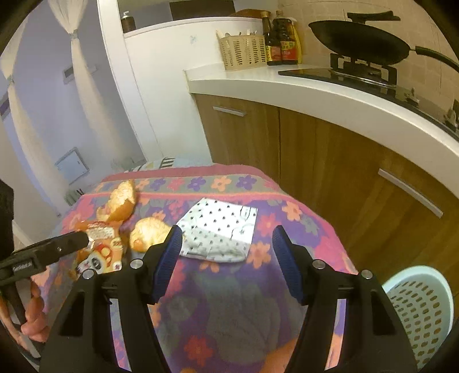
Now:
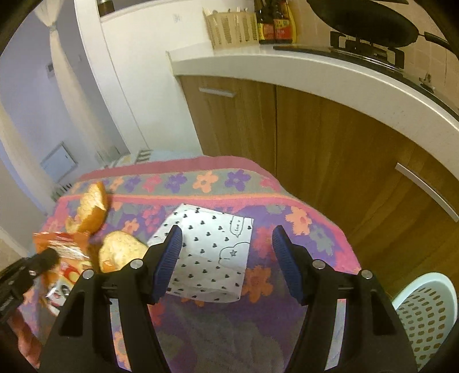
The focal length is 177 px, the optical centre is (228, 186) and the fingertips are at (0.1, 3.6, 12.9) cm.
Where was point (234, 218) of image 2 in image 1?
[243, 207]
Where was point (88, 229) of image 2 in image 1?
[117, 219]
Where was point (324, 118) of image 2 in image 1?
[318, 132]
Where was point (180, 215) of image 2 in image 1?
[202, 205]
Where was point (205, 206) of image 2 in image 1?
[221, 200]
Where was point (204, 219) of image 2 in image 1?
[220, 208]
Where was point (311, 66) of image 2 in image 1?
[308, 92]
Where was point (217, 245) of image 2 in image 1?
[230, 226]
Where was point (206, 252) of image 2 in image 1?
[221, 230]
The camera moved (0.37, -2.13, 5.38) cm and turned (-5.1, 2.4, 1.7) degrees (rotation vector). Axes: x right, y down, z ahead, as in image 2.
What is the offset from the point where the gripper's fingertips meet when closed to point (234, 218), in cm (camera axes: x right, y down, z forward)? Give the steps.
In image 1: (243, 207)
Lens distortion: small
With the camera's turn undone = (243, 207) rotated by (5.1, -2.4, -1.7) degrees = (236, 191)
Shift in y = 191 - 218 = -27 px
Pixels from centre = 191 - 186 = 5 px
Depth = (focal length × move down - pixels from centre × move ahead) / shift = (177 × (-2.13) - 5 × 5.38) / (-27) = (-377.01 - 26.9) / (-27) = -403.91 / (-27) = 15.0 cm
Right of the camera = (x - centre x) × depth / focal length = (234 - 228) × 15.0 / 177 = 0.5 cm
Down from the camera = (y - centre y) × depth / focal length = (218 - 186) × 15.0 / 177 = 2.7 cm
From the fingertips = (right, down, depth) - fingertips = (0.5, 2.7, 15.0) - (0.1, 3.6, 12.9) = (0.4, -0.9, 2.1) cm
Is that point where the fingertips would close? no
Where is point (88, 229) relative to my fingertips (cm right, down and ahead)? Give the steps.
In image 1: (117, 219)
Lens distortion: too large to triangulate
Estimated depth ≈ 15.9 cm
Right of the camera ≈ -17.0 cm
Down from the camera ≈ 5.3 cm
From the fingertips = (right, down, depth) - fingertips = (-17.0, 5.3, 15.9) - (0.1, 3.6, 12.9) = (-17.1, 1.7, 3.0) cm
Is that point where the fingertips would close? no
